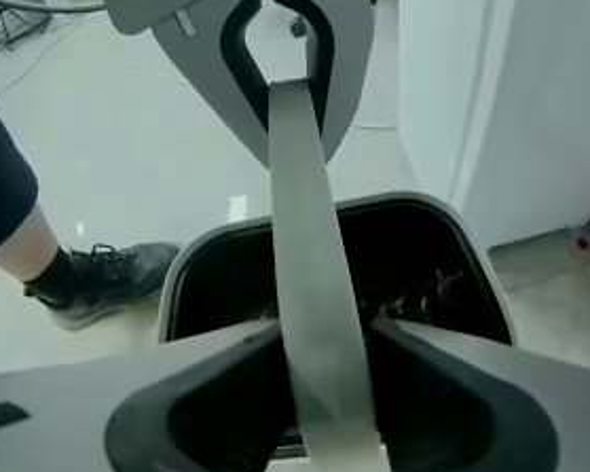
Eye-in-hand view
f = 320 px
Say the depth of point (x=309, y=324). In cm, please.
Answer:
10.4 cm.
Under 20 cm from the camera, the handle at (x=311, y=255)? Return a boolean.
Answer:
True
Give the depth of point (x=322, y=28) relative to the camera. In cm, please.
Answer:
12.6 cm.
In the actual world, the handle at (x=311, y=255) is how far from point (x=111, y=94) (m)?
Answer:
1.248 m.
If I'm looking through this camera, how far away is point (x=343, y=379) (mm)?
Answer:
99 mm.
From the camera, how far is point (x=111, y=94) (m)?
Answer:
1.022 m.
